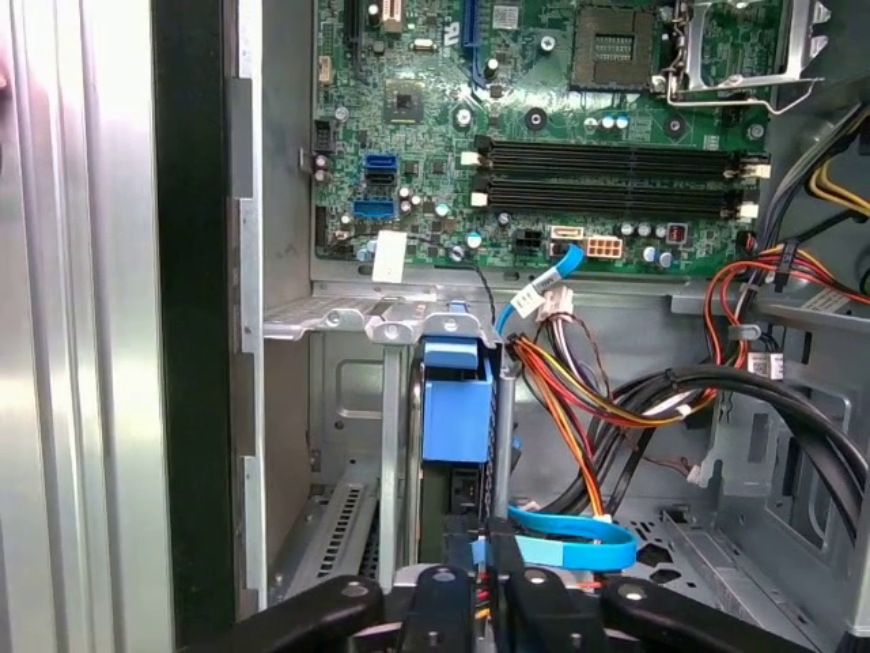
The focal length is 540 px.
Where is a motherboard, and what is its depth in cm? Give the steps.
Pixel: (506, 132)
Edge pixels: (312, 125), (763, 142)
Size in pixels = sqrt((763 - 312)**2 + (142 - 125)**2) = 451 px
Real size ~ 24.3 cm
Depth = focal length * real size / size in pixels = 540 * 24.3 / 451 = 29.1 cm
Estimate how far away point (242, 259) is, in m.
0.153
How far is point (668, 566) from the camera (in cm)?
28.1
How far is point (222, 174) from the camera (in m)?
0.144
